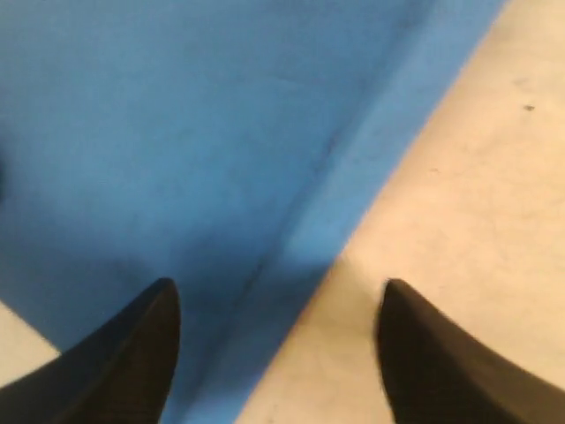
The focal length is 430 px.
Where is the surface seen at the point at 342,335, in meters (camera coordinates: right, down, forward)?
(0.019, 0.043, 0.133)

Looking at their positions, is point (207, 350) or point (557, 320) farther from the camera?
point (207, 350)

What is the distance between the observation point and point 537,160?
0.368ft

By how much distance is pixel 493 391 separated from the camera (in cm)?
6.9

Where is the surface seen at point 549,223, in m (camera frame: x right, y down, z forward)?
(0.066, 0.007, 0.109)

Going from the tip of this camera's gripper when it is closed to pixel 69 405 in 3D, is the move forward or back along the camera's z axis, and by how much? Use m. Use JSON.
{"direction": "back", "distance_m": 0.058}

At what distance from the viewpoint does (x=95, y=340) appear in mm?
83

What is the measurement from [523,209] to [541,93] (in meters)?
0.031

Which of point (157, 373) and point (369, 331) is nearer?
point (157, 373)

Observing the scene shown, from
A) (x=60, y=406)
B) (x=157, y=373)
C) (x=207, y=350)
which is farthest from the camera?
(x=207, y=350)

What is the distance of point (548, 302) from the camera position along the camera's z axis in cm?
10.6

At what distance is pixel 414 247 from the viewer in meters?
0.125

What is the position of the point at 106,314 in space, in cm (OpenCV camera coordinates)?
(-6.8, 4.7, 17.0)

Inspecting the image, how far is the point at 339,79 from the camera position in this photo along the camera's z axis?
0.131 m

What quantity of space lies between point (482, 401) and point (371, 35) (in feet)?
0.321

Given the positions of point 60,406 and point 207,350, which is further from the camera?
point 207,350

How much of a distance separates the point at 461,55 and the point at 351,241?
0.203 ft

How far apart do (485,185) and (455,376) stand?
60 mm

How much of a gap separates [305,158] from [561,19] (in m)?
0.077

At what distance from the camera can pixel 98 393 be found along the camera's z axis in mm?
68

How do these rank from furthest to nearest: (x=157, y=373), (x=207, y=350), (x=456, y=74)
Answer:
(x=207, y=350), (x=456, y=74), (x=157, y=373)

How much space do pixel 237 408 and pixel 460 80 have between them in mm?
128

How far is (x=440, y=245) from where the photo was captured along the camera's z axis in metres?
0.122

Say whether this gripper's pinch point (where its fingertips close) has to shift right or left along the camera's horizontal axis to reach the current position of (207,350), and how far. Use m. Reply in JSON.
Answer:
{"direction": "left", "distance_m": 0.025}

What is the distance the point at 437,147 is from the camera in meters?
0.126

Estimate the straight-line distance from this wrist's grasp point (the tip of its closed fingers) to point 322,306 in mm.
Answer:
23

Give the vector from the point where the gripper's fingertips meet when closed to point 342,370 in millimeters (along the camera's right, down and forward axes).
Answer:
(19, 21, 12)
